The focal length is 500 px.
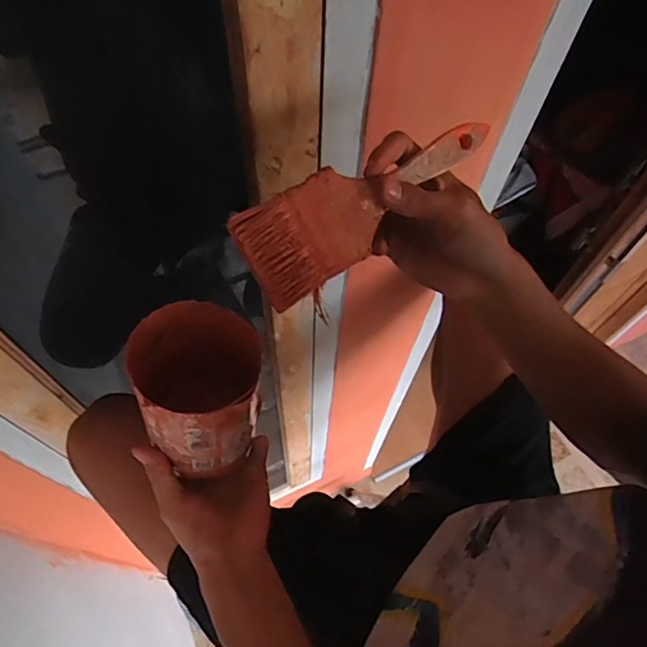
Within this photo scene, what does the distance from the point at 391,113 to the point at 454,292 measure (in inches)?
19.13

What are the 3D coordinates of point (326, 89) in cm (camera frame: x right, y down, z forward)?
(0.2, -18.9, 40.3)

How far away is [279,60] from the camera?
360 mm

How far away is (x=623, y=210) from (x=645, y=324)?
1.30 m

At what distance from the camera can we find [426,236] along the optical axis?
0.35m

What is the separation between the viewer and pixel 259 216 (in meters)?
0.30

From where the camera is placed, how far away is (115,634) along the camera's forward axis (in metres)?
1.15

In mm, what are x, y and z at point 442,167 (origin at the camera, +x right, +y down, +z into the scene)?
(82, -108, 346)

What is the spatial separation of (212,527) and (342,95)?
1.198 ft

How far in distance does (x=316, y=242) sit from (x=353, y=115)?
0.566 ft

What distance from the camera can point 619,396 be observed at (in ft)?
1.33

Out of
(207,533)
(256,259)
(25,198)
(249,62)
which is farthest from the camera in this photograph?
(25,198)

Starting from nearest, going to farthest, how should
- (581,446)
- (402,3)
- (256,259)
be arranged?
1. (256,259)
2. (581,446)
3. (402,3)

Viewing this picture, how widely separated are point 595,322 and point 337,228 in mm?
2112

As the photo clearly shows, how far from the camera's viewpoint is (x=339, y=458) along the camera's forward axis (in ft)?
5.12

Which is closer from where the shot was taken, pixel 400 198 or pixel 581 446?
pixel 400 198

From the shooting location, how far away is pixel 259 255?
0.30m

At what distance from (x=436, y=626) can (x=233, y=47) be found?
0.43 metres

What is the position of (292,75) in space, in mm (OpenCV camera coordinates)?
(-23, -187, 377)

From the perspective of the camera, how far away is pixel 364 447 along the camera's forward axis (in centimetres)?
151.3

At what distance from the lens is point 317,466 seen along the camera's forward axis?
4.735 ft

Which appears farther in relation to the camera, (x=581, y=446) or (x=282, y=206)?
(x=581, y=446)

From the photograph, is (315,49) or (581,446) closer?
(315,49)
